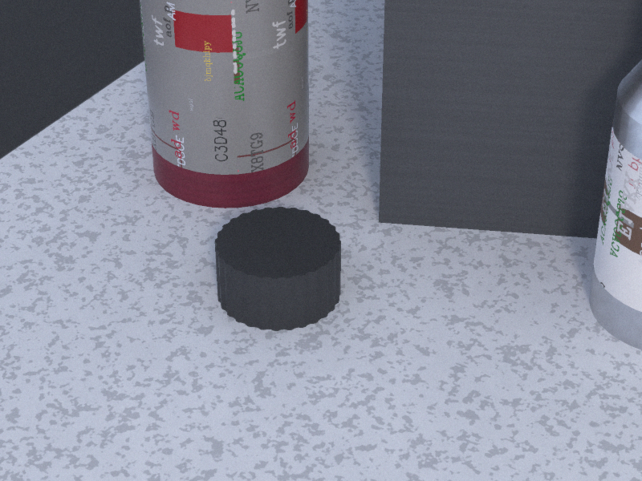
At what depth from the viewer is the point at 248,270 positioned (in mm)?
459

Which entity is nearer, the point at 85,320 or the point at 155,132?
the point at 85,320

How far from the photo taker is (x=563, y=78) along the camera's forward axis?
18.80 inches

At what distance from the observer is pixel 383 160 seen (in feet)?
1.659

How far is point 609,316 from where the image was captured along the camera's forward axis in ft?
1.522

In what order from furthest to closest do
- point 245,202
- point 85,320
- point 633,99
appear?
point 245,202 > point 85,320 > point 633,99

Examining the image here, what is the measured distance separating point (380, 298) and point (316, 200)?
6.6 cm

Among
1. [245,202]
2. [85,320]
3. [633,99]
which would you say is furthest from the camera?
[245,202]

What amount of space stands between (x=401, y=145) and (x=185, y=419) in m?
0.133

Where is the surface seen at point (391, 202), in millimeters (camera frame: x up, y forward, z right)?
(14, 515, 26)

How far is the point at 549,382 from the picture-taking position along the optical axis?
0.446 meters

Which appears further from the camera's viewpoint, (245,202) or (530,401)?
(245,202)

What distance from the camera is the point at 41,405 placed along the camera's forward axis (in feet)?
1.435

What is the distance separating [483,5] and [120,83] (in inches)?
7.95

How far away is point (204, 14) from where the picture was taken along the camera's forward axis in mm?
484

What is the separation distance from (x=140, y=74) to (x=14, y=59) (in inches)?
66.76

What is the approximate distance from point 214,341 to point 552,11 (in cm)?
15.6

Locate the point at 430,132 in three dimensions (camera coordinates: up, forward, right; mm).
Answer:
(38, 496, 39)

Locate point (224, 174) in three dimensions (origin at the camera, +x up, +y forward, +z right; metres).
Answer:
(0.025, 0.520, -0.036)

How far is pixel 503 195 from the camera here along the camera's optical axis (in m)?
0.507

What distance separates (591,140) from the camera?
1.607 feet

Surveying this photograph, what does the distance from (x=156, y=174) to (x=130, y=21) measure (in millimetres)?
1868

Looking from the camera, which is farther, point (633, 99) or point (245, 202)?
point (245, 202)
